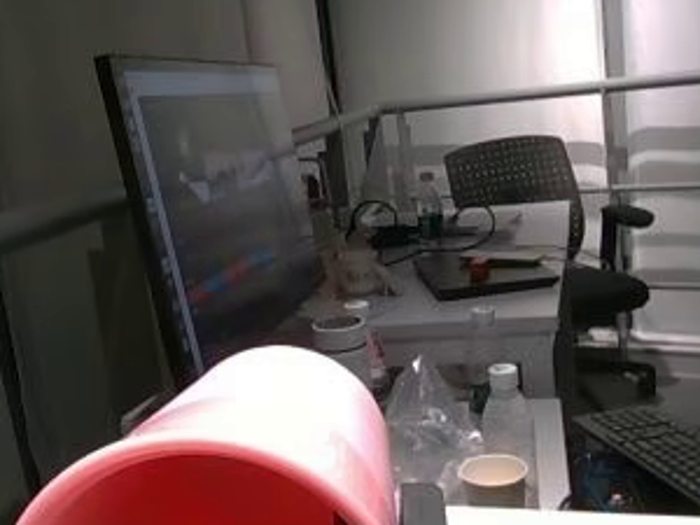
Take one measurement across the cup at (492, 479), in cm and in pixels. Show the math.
Actual size ≈ 7.2 cm
Edges: (457, 477), (525, 481)
Size in pixels = √((525 - 457)² + (481 - 477)²) = 68 px
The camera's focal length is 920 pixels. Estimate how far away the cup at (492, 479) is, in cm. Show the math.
Depth = focal length × actual size / size in pixels = 920 × 7.2 / 68 = 97.4 cm
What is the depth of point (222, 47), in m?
2.275
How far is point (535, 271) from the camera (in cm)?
170.0
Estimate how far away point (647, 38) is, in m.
2.874
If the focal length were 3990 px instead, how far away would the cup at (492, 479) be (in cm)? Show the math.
Depth = focal length × actual size / size in pixels = 3990 × 7.2 / 68 = 422.5 cm
